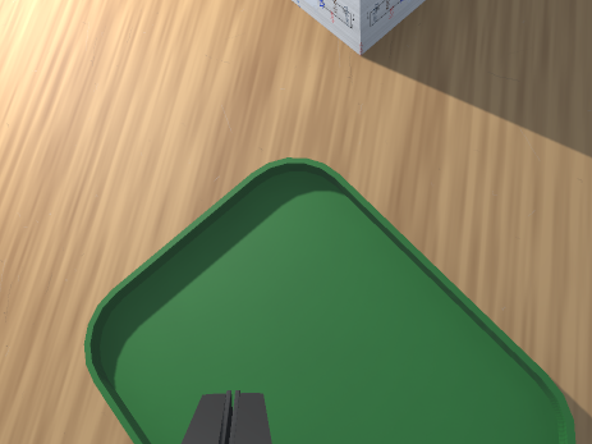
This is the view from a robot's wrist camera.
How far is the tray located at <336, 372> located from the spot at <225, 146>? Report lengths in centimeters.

14.5

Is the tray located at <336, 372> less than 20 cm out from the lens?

nope

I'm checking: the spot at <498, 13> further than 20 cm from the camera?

yep

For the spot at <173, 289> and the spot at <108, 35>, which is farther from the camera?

spot at <108, 35>

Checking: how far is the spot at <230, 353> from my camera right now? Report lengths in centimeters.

25.6

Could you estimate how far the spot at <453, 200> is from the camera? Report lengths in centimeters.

27.4

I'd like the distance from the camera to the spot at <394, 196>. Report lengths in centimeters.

27.9

